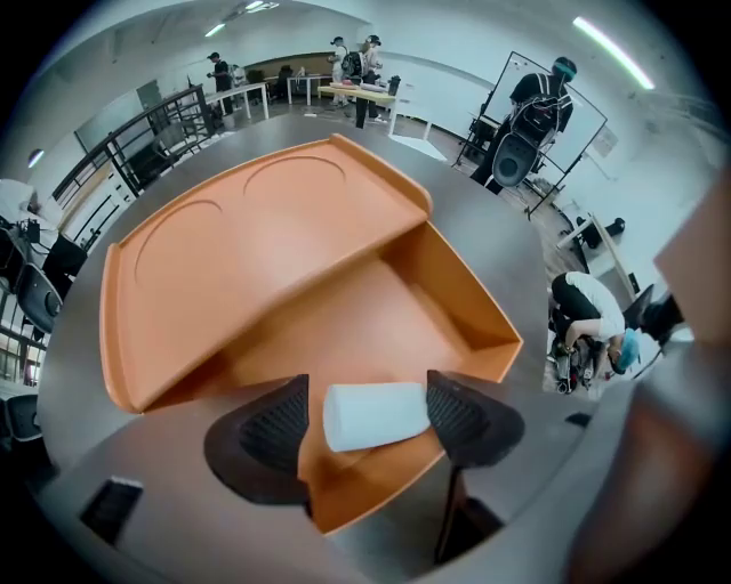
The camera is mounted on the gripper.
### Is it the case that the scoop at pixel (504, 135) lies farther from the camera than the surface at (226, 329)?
Not in this picture

### Find the depth of the orange box at pixel (471, 311). Give it in centimeters. Digits only.
13.6

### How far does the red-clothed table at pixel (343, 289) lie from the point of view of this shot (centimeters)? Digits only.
Can't see any red-clothed table

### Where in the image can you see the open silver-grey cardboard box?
Can't see any open silver-grey cardboard box

